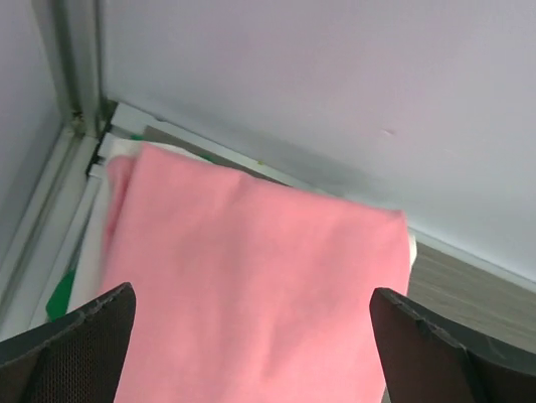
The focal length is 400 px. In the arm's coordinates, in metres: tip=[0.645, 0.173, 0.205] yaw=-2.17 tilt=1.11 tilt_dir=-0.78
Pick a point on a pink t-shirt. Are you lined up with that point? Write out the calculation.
Pink t-shirt: pixel (254, 332)
Where the gripper would land if lowered vertically: (200, 305)
Gap right in the image ≈ 0.035 m
Gap up in the image ≈ -0.017 m
Image right, in the arm's axes = (cos(yaw), sin(yaw)) = (cos(-2.17), sin(-2.17)) = (-0.564, -0.826)
Image up, in the arm's axes = (-sin(yaw), cos(yaw)) = (0.826, -0.564)
Move = gap right * image right + gap up * image up = 0.035 * (-0.564, -0.826) + (-0.017) * (0.826, -0.564) = (-0.034, -0.019) m
New position = tip + move = (0.645, 0.173) + (-0.034, -0.019) = (0.611, 0.154) m
Distance to move = sqrt((-0.034)^2 + (-0.019)^2) = 0.039 m
Lined up (within 0.02 m)? 0.039 >= 0.02, so no
